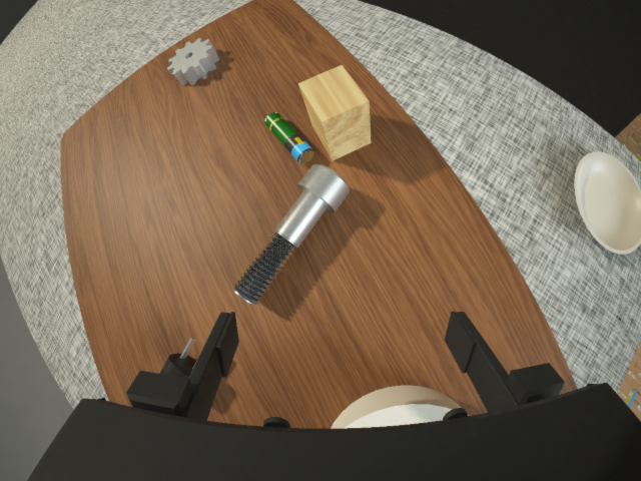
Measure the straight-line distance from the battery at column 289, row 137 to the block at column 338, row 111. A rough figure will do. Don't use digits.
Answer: six centimetres
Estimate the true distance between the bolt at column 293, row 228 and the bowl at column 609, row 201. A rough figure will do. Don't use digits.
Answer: twenty-six centimetres
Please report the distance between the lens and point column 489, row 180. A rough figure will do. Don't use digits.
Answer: twenty-one centimetres
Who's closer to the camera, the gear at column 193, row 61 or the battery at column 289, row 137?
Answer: the battery
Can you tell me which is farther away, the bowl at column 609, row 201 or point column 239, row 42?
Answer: point column 239, row 42
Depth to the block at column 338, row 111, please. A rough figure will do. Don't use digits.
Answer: eighteen centimetres
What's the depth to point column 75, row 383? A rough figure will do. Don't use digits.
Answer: twenty-three centimetres
